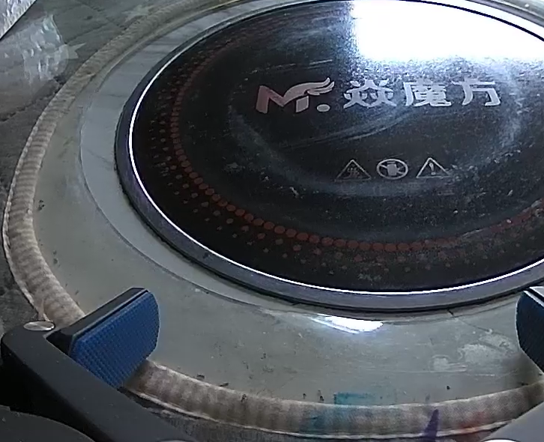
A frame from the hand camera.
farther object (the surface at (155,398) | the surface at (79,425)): the surface at (155,398)
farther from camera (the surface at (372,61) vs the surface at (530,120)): the surface at (372,61)
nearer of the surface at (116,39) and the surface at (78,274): the surface at (78,274)
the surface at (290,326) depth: 6.5 inches
